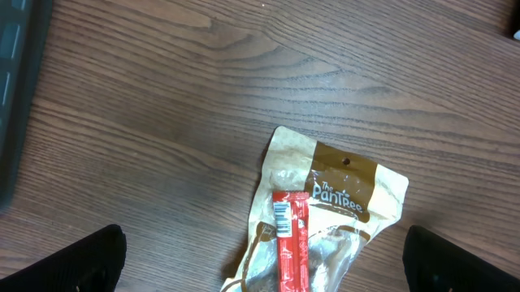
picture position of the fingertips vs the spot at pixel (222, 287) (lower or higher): higher
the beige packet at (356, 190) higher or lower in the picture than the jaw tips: higher
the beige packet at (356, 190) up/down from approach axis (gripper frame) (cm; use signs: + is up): -8
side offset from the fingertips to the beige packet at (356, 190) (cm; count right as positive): 9
